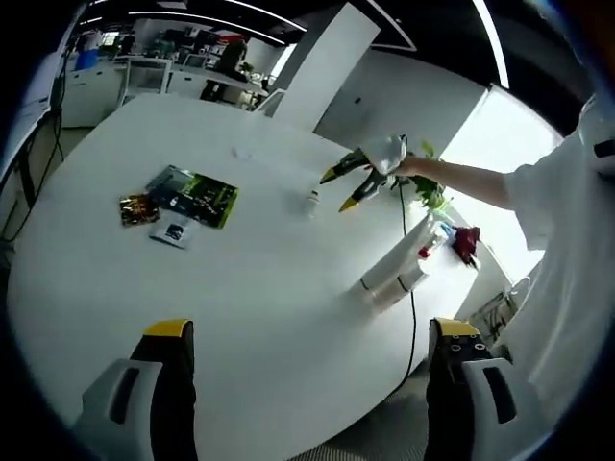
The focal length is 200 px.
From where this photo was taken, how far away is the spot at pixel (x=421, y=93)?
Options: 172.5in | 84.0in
84.0in
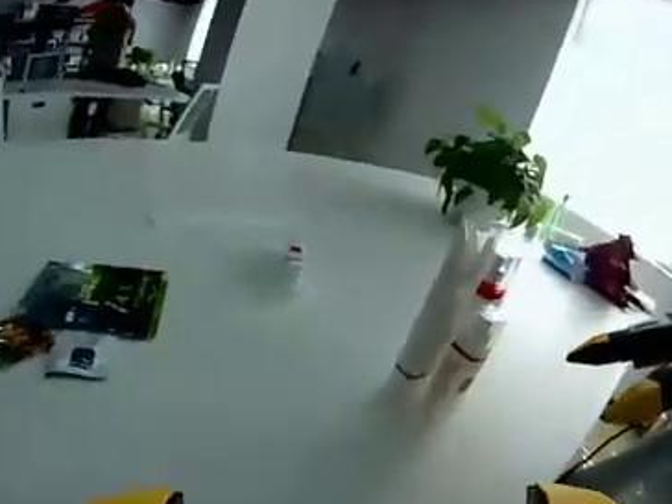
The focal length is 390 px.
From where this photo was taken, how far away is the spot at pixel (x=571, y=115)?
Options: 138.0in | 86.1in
86.1in
